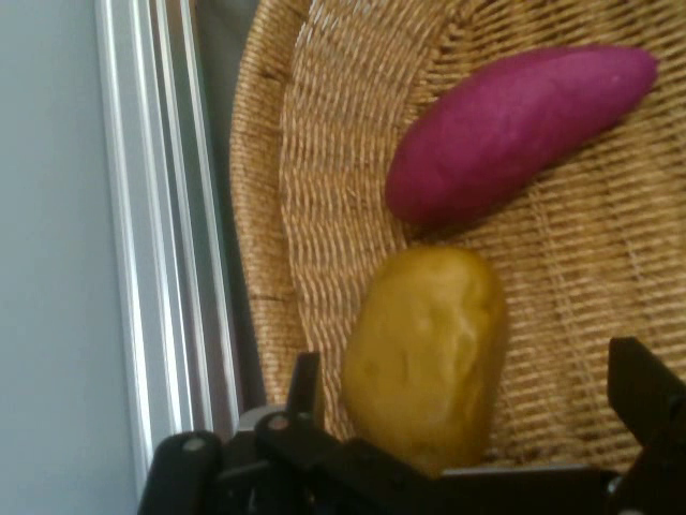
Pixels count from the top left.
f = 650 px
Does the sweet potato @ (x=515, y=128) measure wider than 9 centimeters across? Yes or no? No
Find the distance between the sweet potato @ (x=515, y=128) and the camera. Looks like 24.1 centimeters.
